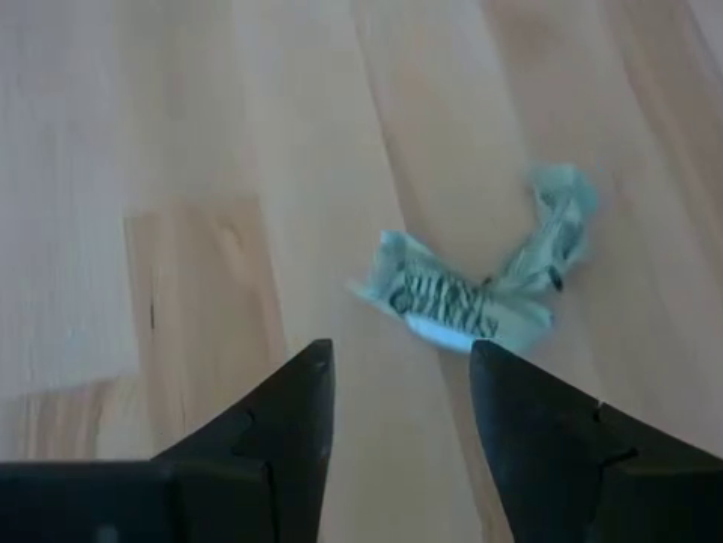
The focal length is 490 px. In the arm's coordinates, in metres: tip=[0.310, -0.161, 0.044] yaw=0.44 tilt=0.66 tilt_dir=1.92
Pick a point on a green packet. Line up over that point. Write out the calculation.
Green packet: pixel (457, 311)
Spot straight below the gripper: (386, 378)
Error right in the image ≈ 0.019 m
Error up in the image ≈ 0.017 m
Image right, in the arm's axes = (cos(yaw), sin(yaw)) = (cos(0.44), sin(0.44)) = (0.905, 0.426)
Image up, in the arm's axes = (-sin(yaw), cos(yaw)) = (-0.426, 0.905)
Move = error right × image right + error up × image up = 0.019 × (0.905, 0.426) + 0.017 × (-0.426, 0.905) = (0.010, 0.023) m
Goal = tip + move = (0.310, -0.161) + (0.010, 0.023) = (0.320, -0.138) m
Length of the move = √(0.010² + 0.023²) = 0.025 m
Lined up to begin with (within 0.02 m)? 0.025 ≥ 0.02, so no
